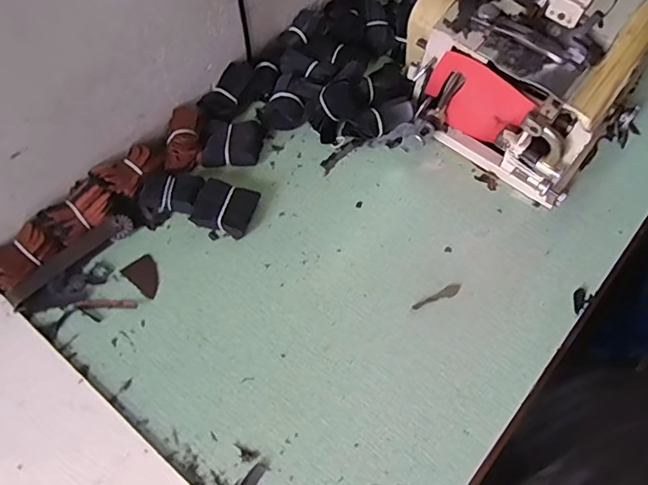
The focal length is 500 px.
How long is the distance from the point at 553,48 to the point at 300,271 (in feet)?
1.256

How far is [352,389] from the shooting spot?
0.537m

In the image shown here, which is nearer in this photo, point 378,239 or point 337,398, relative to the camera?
point 337,398

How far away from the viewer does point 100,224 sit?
0.597 m

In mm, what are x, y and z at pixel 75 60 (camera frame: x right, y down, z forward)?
(-248, -182, 500)

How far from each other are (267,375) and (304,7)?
529 millimetres

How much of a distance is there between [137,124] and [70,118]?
0.091 meters

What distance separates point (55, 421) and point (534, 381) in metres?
0.507

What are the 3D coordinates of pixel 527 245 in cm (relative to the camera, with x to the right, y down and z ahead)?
(25.5, 0.4, 62.2)

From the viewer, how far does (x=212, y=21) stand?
2.002 ft

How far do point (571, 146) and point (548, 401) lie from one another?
310 mm

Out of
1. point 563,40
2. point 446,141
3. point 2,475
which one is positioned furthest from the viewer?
point 446,141

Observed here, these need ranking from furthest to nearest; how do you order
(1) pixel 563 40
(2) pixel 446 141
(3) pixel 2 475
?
(2) pixel 446 141 → (1) pixel 563 40 → (3) pixel 2 475

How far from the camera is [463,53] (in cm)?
57.3

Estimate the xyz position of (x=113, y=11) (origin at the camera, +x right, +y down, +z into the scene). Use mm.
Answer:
(-210, -231, 500)

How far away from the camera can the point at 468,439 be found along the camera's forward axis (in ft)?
1.695

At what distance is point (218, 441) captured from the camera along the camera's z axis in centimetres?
51.0

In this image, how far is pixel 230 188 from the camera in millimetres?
605

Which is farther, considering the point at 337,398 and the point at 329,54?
the point at 329,54

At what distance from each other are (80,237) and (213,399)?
0.814ft

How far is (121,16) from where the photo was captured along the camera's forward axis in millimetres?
506

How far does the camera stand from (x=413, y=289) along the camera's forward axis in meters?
0.590

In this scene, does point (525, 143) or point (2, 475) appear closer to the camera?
point (2, 475)
